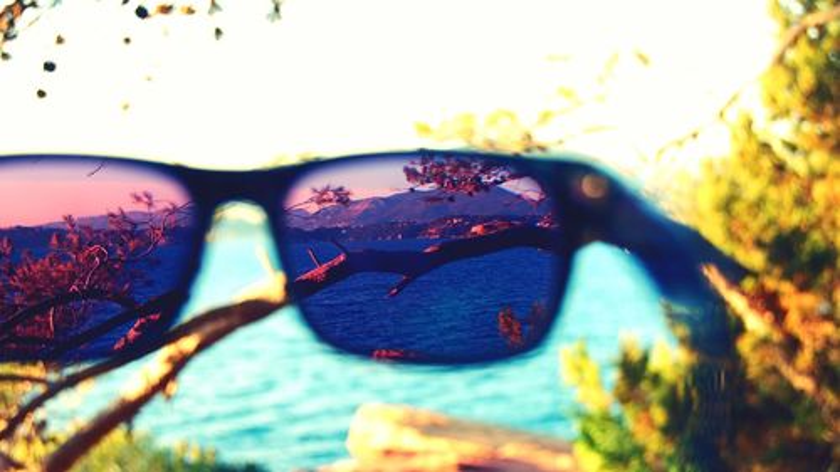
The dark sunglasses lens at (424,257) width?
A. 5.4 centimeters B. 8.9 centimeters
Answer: A
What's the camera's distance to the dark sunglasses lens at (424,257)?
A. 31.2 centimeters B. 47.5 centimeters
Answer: A
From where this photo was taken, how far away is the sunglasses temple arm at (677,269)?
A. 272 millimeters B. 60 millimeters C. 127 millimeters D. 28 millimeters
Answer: A
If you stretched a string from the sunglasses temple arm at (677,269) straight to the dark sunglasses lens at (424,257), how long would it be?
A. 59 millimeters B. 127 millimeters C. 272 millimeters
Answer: A
